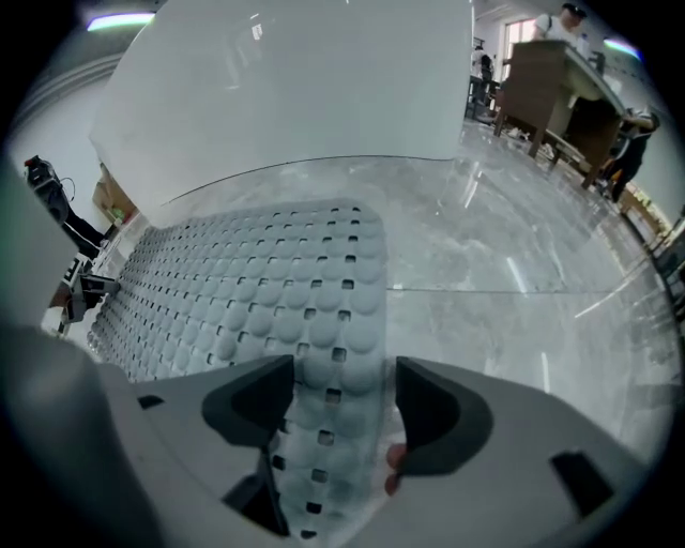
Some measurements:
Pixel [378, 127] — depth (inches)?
10.7
